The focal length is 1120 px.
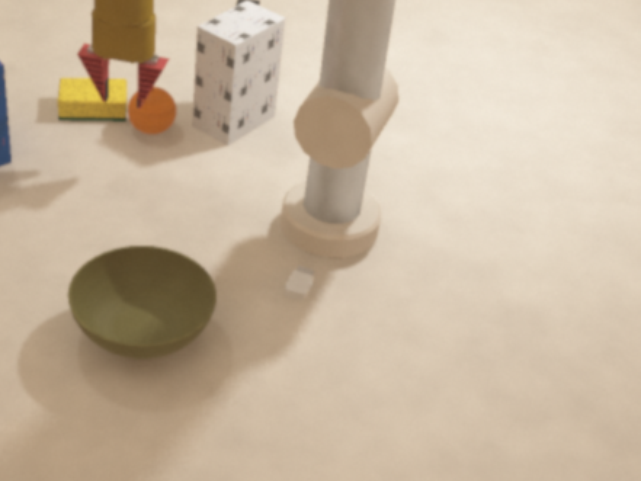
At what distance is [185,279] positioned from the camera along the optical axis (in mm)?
1248

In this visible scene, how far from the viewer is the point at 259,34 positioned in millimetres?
1444

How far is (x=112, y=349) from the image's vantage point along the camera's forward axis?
1140mm

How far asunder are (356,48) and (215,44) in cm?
29.4

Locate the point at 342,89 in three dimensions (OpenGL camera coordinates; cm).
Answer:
(2.3, 16.4, -123.3)

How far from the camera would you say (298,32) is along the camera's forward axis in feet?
5.79

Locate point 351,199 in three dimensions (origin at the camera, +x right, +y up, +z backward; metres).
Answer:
(0.035, 0.048, -1.333)

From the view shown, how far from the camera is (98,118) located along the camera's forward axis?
1517 mm

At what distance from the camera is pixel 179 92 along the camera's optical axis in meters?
1.60

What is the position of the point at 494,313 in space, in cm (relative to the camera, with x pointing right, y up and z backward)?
(19.8, -8.3, -131.2)

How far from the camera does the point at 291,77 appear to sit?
166.0cm

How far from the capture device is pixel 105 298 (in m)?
1.23

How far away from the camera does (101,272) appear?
48.55 inches
